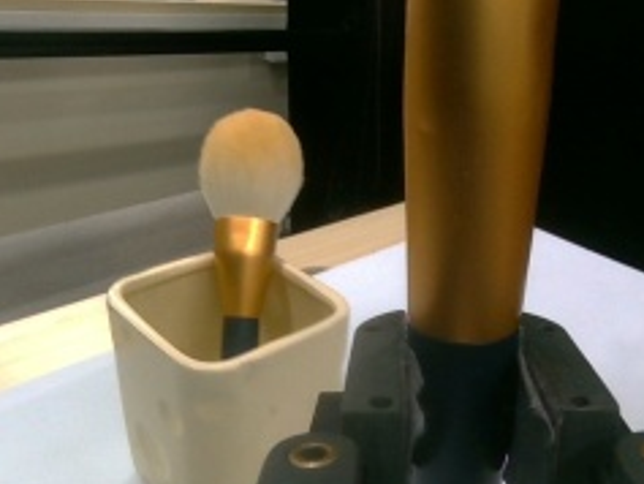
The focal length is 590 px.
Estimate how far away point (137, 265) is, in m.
1.708
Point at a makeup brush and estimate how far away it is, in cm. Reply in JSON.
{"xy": [254, 153], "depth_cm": 25.8}
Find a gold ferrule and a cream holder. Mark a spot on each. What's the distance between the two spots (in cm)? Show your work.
Gold ferrule: pixel (245, 235), depth ≈ 26.6 cm
Cream holder: pixel (213, 409), depth ≈ 22.0 cm
Difference across the image ≈ 7.2 cm
Depth difference = 26.6 - 22.0 = 4.6 cm
Distance = sqrt(difference across the image^2 + depth difference^2) = sqrt(7.2^2 + 4.6^2) = 8.5 cm
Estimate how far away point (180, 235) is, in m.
1.867
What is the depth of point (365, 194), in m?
1.591
